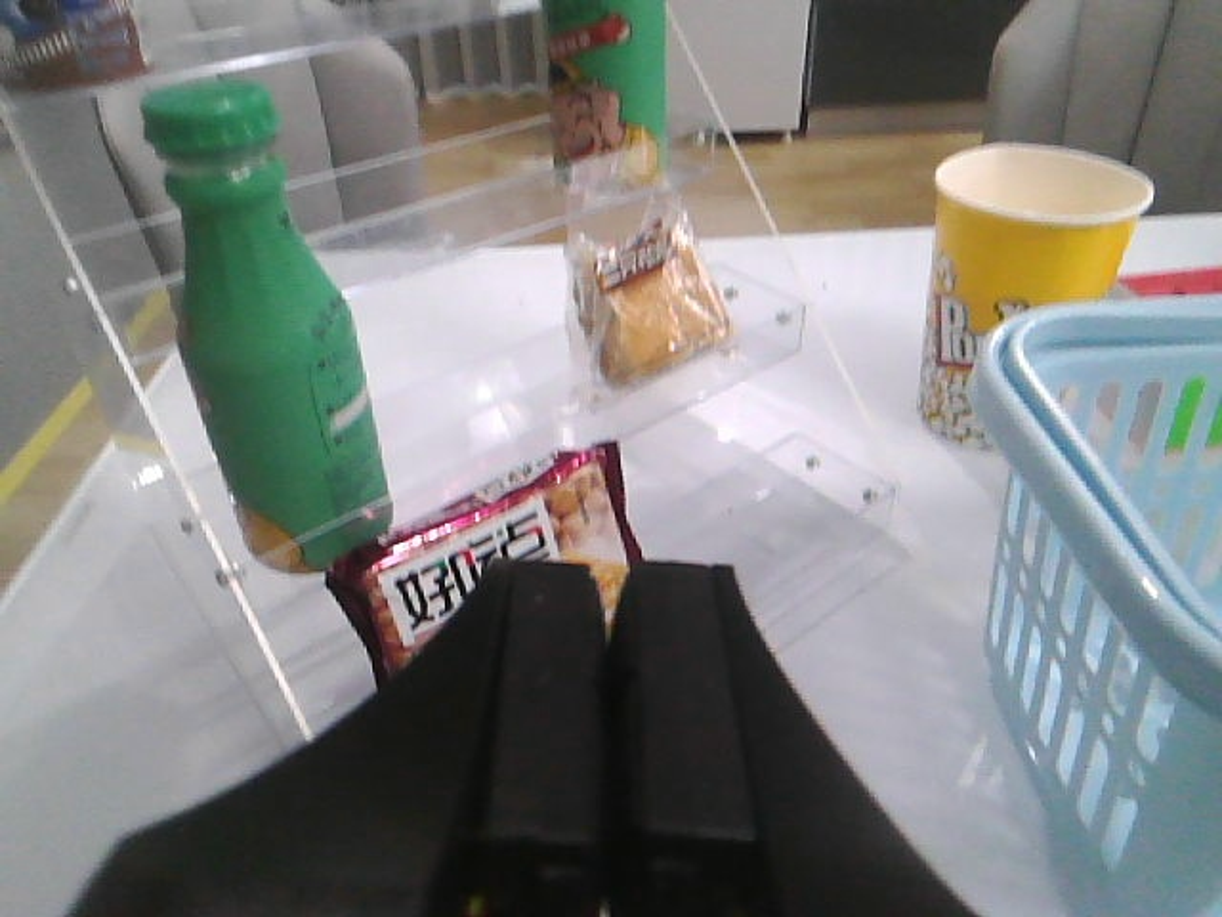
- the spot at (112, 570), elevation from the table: 0.0 cm
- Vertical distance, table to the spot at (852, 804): 32.0 cm
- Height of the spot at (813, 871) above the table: 32.4 cm
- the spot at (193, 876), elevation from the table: 33.1 cm
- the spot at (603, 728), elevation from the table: 31.8 cm
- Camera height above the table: 39.0 cm
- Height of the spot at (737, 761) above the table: 32.0 cm
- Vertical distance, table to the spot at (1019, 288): 12.8 cm
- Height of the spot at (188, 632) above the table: 0.0 cm
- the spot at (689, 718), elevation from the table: 32.0 cm
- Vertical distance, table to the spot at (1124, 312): 18.5 cm
